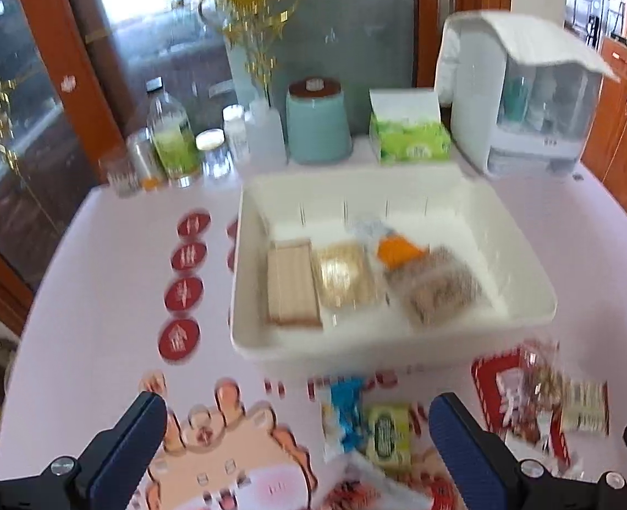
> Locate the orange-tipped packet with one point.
<398, 249>
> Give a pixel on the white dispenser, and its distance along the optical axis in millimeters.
<519, 95>, 438 millimeters
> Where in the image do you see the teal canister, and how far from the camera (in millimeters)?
<318, 120>, 524 millimeters
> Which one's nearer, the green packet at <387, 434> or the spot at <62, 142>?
The green packet at <387, 434>.
